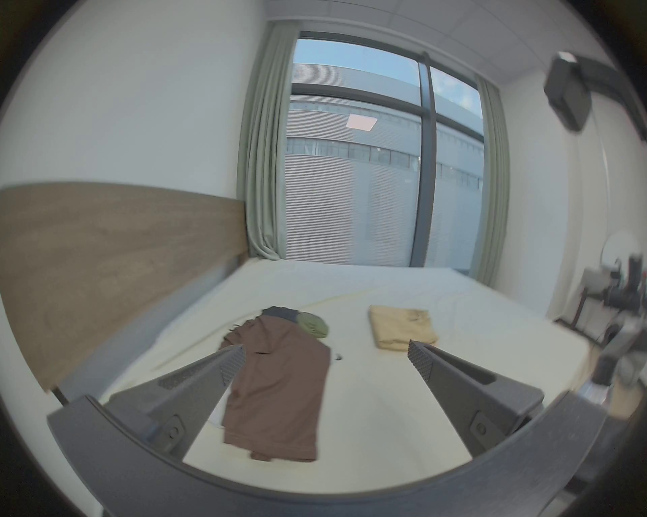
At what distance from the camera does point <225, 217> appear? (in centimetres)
98.4 cm.

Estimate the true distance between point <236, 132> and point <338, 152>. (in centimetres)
86.2 cm.

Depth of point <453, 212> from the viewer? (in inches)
60.1 in.

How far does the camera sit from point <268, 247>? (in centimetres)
137.8 cm.

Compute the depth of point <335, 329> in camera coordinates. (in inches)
23.9 in.

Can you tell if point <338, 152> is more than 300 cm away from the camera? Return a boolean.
False

